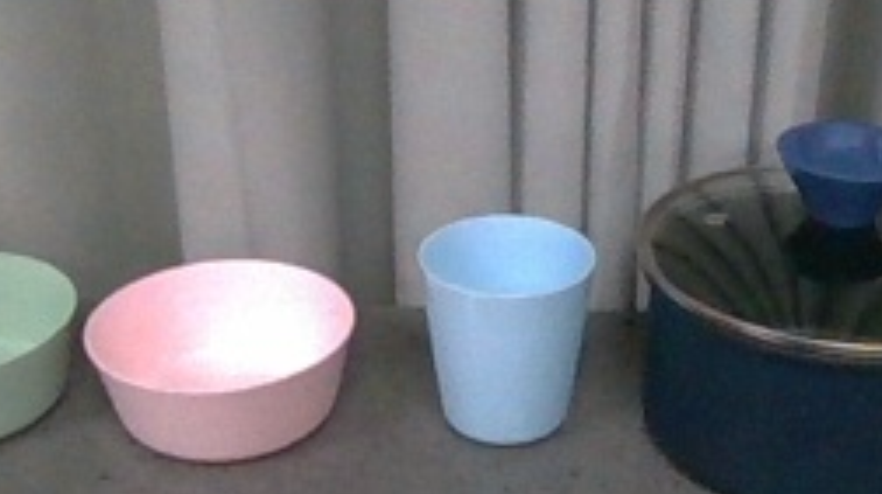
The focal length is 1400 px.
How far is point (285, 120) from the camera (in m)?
0.68
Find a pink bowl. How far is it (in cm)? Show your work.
Pixel: (218, 355)
Opposite edges: (92, 360), (344, 360)
Size in pixels = 344 - 92 = 252 px
True size ≈ 11.2 cm
Distance from the camera = focal length · true size / size in pixels = 1400 · 11.2 / 252 = 62.2 cm
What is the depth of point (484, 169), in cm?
68.7
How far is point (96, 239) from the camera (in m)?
0.75
